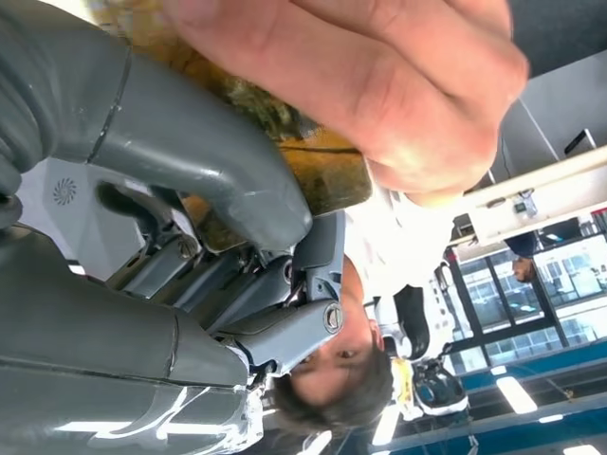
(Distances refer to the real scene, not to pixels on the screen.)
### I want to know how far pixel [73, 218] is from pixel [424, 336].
4.9 ft

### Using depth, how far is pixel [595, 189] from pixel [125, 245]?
9.1 ft

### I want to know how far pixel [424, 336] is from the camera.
6.0 ft

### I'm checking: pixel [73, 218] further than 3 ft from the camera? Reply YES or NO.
YES

